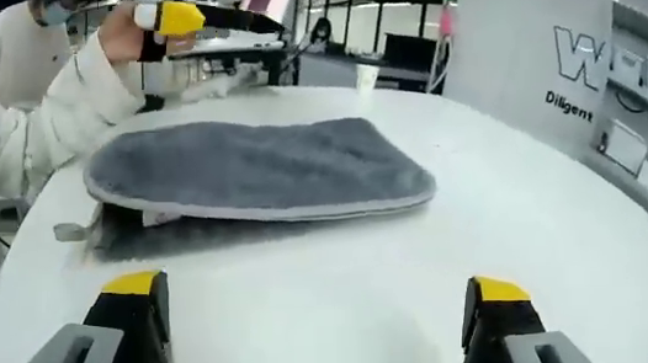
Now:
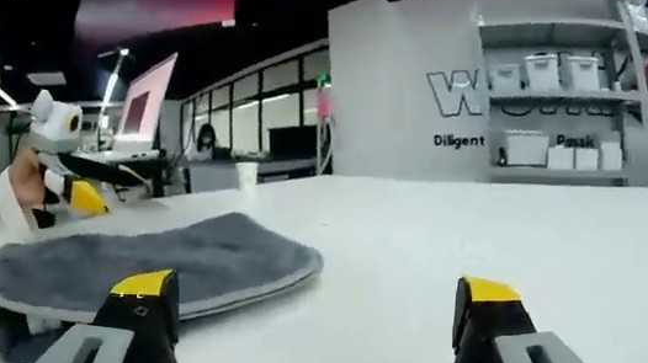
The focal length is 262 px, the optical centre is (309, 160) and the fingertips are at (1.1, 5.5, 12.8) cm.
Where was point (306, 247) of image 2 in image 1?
[426, 171]
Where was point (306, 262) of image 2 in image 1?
[426, 187]
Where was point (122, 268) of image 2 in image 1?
[249, 161]
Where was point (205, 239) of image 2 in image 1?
[331, 140]
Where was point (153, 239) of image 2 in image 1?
[277, 133]
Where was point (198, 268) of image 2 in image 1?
[327, 170]
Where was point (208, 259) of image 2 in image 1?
[336, 162]
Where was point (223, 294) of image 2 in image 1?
[349, 202]
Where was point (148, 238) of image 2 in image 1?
[272, 131]
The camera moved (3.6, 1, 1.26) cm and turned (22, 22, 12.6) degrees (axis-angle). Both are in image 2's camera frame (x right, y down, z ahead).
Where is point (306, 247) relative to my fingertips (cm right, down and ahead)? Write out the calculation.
Same point in image 1: (426, 171)
Lens distortion: too large to triangulate
Depth ~ 26.1 cm
Right of the camera ~ -0.2 cm
Down from the camera ~ 9.0 cm
From the fingertips = (right, down, depth) - fingertips = (-0.2, 9.0, 26.1) - (1.1, 5.5, 12.8) = (-1.3, 3.5, 13.3) cm
Between the fingers? no
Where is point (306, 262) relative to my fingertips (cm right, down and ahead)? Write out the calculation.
Same point in image 1: (426, 187)
Lens distortion: too large to triangulate
Depth ~ 22.9 cm
Right of the camera ~ -0.3 cm
Down from the camera ~ 9.4 cm
From the fingertips = (right, down, depth) - fingertips = (-0.3, 9.4, 22.9) - (1.1, 5.5, 12.8) = (-1.4, 3.9, 10.1) cm
Between the fingers? no
